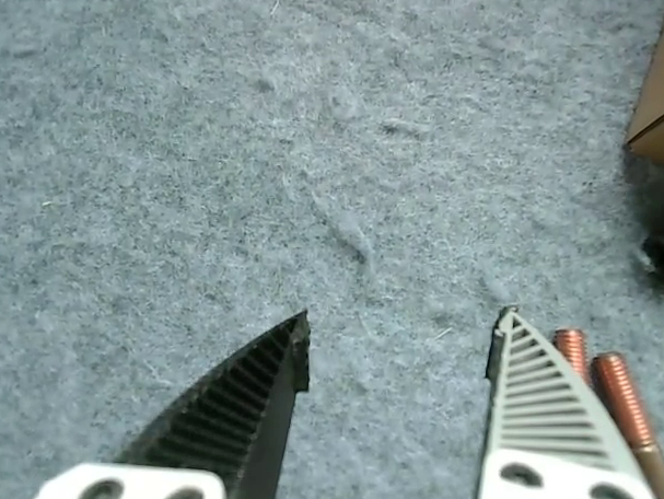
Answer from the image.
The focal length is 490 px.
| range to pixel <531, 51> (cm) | 18.6 |
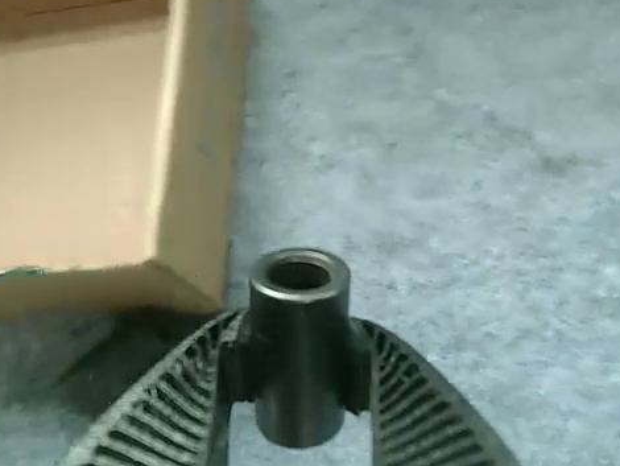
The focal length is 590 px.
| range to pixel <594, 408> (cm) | 16.5 |
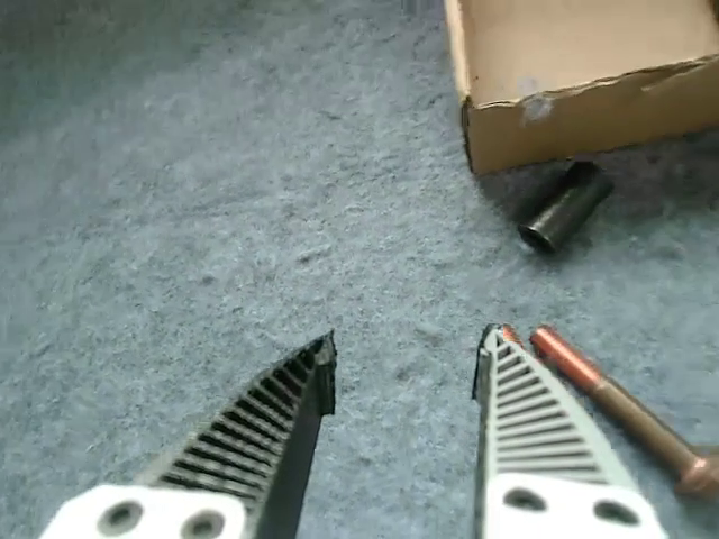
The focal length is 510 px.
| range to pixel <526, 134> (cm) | 18.7 |
